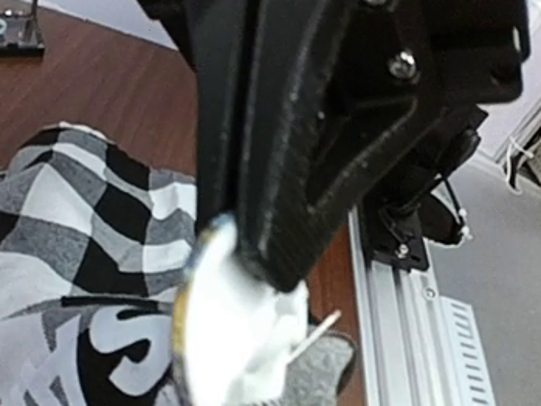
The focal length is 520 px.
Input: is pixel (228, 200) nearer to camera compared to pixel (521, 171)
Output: Yes.
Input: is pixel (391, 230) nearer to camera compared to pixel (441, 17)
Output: No.
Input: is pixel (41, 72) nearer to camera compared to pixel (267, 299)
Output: No.
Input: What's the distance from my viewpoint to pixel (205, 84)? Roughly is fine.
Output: In this image, the depth of pixel (205, 84) is roughly 9 cm.
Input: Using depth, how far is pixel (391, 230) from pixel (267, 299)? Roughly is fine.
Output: Straight-line distance, pixel (391, 230) to pixel (267, 299): 41 cm.
